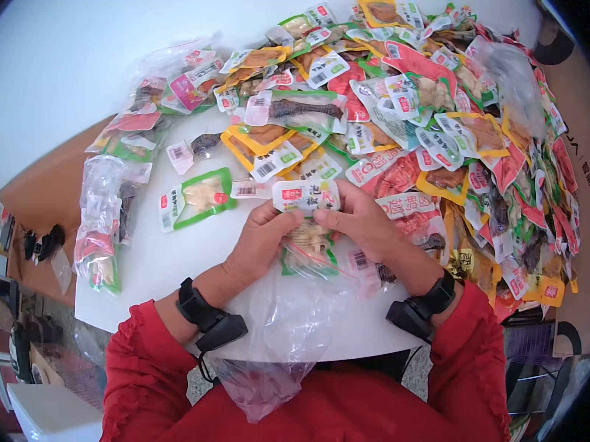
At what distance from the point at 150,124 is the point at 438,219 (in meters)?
0.560

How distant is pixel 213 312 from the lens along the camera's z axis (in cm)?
24.7

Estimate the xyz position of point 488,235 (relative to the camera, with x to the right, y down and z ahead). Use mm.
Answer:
(318, 23, 269)

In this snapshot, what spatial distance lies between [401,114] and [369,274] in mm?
227

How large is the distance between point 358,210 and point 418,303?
146 millimetres

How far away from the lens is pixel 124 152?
33.7 centimetres

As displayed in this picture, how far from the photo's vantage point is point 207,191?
342 millimetres

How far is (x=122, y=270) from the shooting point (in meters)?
0.302

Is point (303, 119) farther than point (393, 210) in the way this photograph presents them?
Yes

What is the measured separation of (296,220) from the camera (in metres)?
0.255

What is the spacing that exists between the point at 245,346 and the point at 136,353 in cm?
14.3

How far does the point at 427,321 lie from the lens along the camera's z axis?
0.241m

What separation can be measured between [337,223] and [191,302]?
7.69 inches

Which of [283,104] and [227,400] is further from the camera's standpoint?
[283,104]

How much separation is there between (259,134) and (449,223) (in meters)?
0.332

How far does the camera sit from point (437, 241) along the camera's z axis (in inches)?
11.30

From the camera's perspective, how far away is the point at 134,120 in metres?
0.351

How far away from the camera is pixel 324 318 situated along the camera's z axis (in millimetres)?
231

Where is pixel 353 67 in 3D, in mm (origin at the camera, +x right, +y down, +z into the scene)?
(118, -293, 352)

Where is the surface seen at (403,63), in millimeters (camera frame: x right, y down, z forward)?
(170, -238, 255)

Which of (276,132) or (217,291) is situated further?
(276,132)
